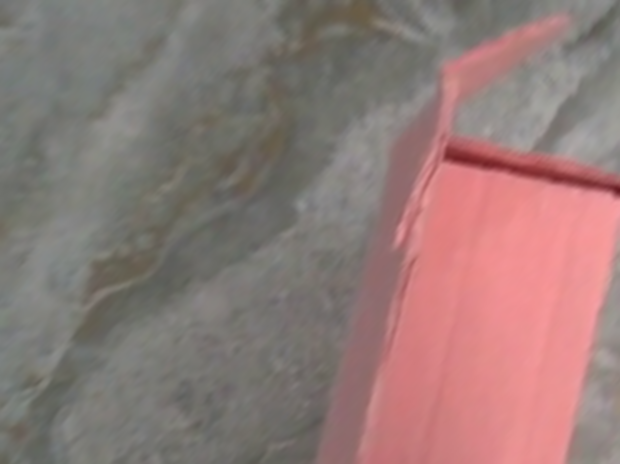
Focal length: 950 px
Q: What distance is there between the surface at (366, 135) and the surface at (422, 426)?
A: Roughly 5.4 in.
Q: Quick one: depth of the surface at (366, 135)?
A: Depth: 11.1 in.
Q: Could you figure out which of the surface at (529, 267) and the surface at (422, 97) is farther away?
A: It would be the surface at (422, 97).
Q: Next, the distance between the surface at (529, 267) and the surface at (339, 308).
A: 4.6 in or so.
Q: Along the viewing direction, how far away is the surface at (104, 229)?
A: It's 11.5 in away.
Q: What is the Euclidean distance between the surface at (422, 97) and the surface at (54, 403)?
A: About 5.6 in.
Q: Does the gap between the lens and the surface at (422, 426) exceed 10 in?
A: no
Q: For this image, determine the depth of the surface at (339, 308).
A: Roughly 10.8 in from the viewpoint.
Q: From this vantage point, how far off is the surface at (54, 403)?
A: The surface at (54, 403) sits about 11.2 in away.
